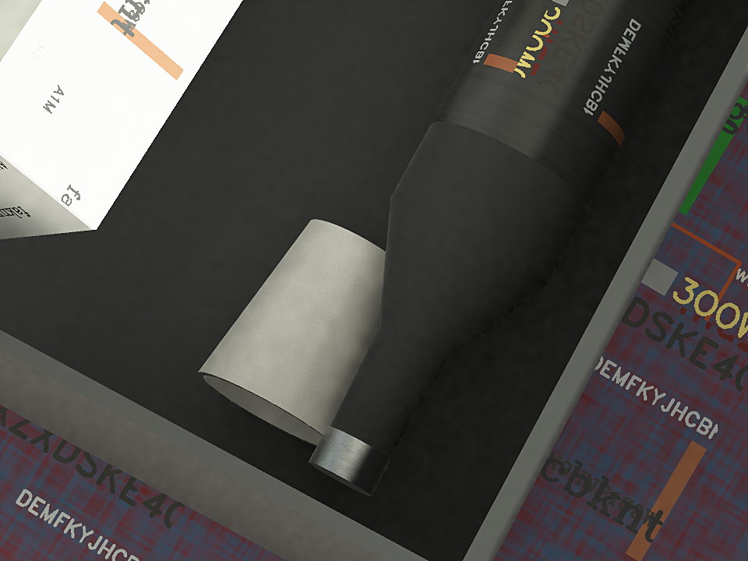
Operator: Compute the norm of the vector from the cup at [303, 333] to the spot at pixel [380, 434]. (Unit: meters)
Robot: 0.056 metres
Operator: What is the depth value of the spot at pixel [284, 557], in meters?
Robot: 1.121 metres
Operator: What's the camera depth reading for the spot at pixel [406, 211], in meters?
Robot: 1.066 metres
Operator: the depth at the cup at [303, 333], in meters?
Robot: 1.080 metres
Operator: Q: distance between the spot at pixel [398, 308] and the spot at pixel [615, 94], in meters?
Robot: 0.127 metres
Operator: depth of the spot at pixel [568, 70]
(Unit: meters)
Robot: 1.060 metres
